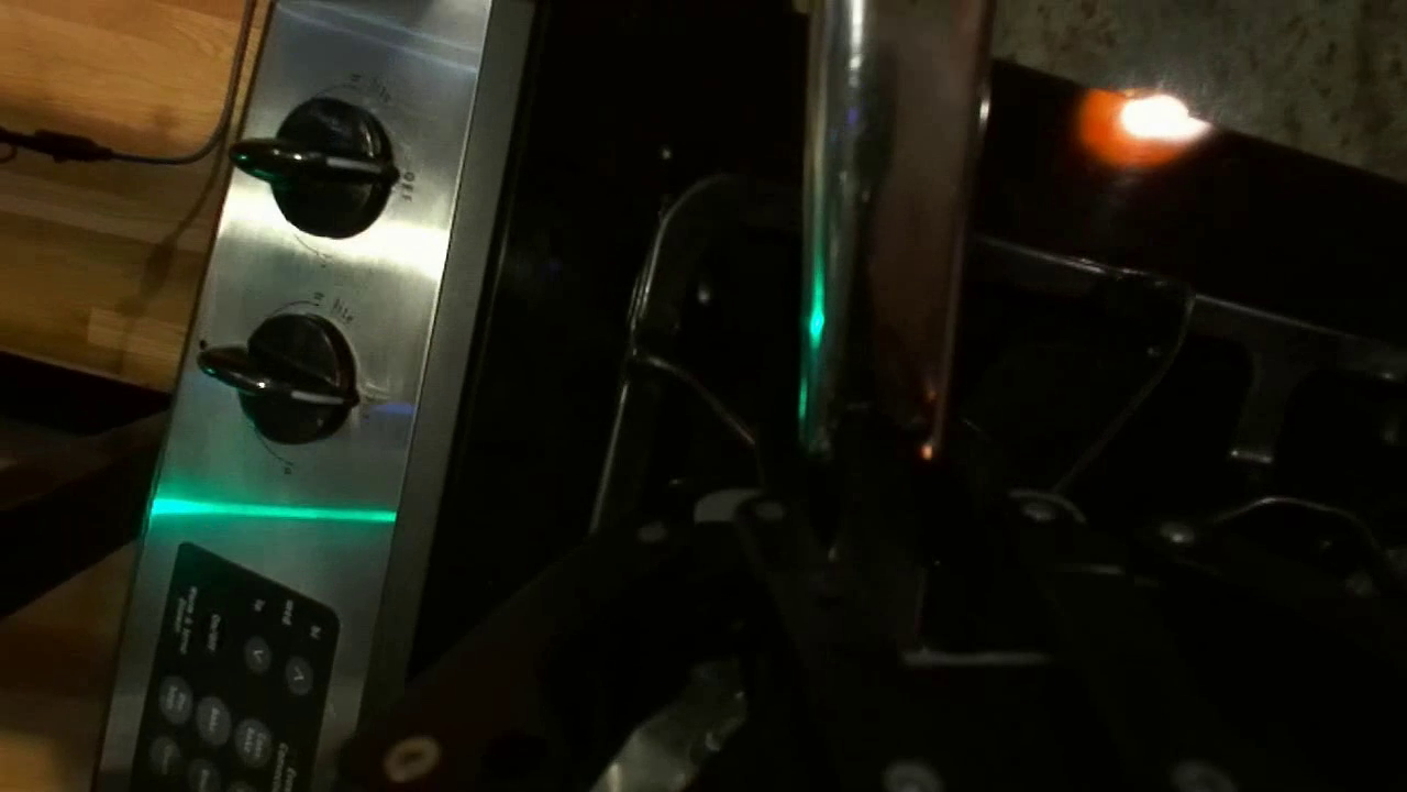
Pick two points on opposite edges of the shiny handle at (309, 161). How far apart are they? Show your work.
Actual size ≈ 4.8 cm
Endpoints: (232, 161), (387, 161)
Size in pixels = 387 − 232 = 155 px
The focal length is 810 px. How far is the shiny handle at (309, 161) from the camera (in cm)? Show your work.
Distance from the camera = focal length × actual size ÷ size in pixels = 810 × 4.8 ÷ 155 = 25.1 cm
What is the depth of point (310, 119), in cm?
27.6
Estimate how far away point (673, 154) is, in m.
0.28
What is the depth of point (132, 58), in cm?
109.2
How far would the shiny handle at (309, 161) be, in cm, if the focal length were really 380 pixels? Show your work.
Distance from the camera = focal length × actual size ÷ size in pixels = 380 × 4.8 ÷ 155 = 11.8 cm
